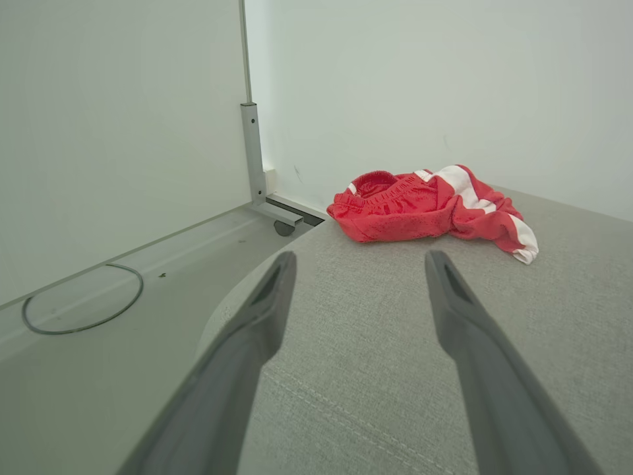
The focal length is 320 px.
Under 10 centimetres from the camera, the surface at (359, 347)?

no

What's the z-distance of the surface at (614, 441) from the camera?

17.4 centimetres.

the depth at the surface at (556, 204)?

Its depth is about 44.7 centimetres.

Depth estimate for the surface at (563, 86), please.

54.9 centimetres.

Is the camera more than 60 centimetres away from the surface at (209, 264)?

yes

